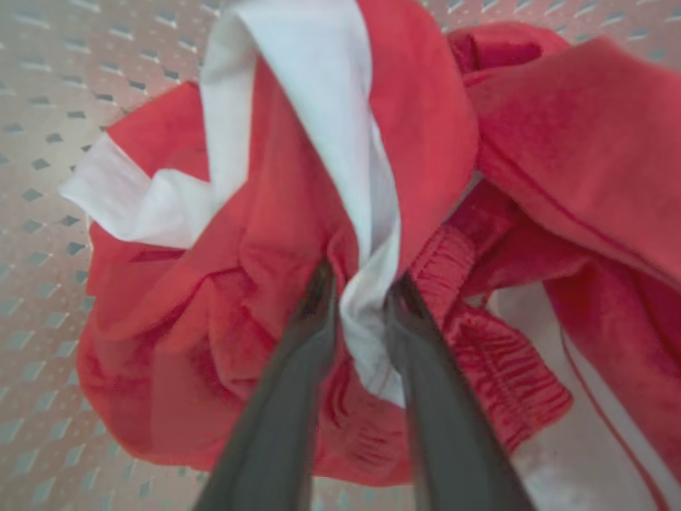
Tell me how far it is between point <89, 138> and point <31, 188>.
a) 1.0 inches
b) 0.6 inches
a
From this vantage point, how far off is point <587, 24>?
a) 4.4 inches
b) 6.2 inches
a
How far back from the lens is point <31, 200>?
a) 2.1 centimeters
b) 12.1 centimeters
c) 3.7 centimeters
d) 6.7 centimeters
b
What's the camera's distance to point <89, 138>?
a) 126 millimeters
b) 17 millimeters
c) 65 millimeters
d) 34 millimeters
a
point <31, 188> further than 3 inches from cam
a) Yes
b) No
a
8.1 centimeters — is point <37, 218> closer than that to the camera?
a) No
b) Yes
a
